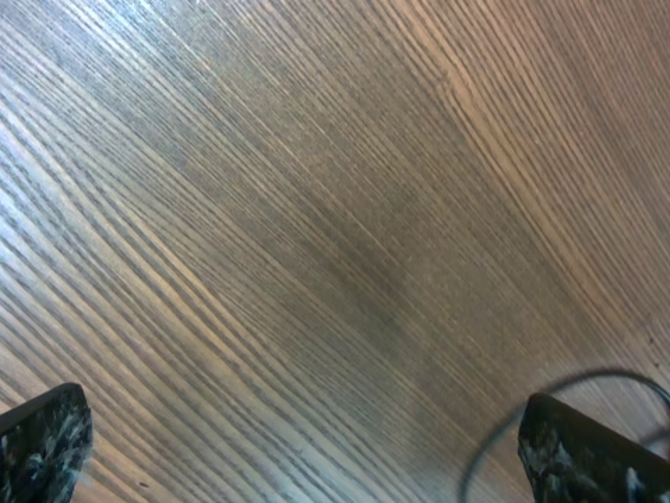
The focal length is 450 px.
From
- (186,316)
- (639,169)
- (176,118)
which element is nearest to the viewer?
(176,118)

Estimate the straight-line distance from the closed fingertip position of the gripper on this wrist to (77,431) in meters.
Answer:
0.047

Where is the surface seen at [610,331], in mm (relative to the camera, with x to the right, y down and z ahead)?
(137, 40, 232)

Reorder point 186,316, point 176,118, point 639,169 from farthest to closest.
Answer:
point 639,169, point 186,316, point 176,118

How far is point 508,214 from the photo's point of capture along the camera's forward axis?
0.666 ft

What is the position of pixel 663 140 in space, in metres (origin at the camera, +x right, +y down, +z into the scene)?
(0.147, -0.050, 0.209)

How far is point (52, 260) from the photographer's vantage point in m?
0.169

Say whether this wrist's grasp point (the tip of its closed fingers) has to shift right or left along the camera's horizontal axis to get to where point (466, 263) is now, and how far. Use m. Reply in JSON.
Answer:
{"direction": "right", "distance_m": 0.065}

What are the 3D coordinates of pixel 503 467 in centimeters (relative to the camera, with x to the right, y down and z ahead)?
(8.9, 11.4, 24.3)

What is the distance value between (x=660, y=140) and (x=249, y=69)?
0.183m

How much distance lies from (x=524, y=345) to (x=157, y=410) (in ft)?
0.571

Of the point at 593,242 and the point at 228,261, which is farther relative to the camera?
the point at 593,242

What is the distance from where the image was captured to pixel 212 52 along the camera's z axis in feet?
0.530

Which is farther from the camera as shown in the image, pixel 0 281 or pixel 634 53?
pixel 634 53

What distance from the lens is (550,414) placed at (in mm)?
88

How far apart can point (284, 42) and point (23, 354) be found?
162 mm

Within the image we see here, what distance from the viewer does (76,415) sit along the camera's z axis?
0.287 feet

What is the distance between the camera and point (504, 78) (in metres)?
0.186

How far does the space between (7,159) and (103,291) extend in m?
0.059

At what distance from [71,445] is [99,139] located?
0.115 meters

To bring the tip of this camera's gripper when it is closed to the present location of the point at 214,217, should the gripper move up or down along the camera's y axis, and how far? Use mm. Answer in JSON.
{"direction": "up", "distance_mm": 48}

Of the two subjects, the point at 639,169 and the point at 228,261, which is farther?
the point at 639,169

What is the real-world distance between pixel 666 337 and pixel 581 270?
2.70 inches

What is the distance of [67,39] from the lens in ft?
0.495

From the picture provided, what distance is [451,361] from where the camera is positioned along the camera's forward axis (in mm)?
218

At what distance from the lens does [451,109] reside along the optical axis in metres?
0.185

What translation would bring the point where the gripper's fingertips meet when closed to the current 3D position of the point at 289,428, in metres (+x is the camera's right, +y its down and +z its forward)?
(-0.015, 0.049, 0.116)
